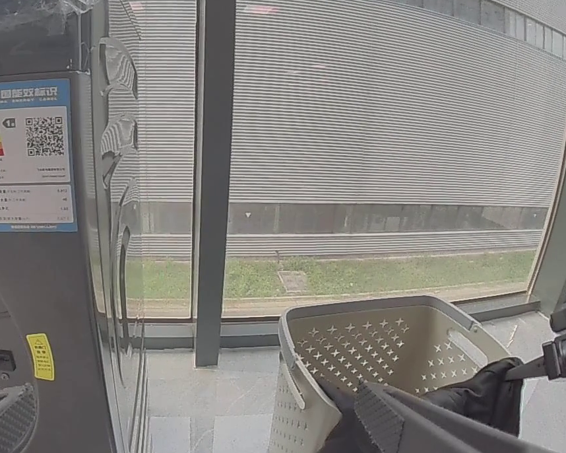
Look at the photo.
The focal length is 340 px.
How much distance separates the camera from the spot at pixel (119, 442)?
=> Its depth is about 322 mm.
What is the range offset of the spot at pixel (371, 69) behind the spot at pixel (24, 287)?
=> Close to 719 mm.
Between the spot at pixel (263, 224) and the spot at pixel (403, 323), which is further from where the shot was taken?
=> The spot at pixel (263, 224) lies farther out.
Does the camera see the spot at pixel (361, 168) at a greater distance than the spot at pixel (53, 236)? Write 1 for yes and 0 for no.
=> 1
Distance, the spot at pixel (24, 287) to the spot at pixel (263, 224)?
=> That's roughly 805 mm.
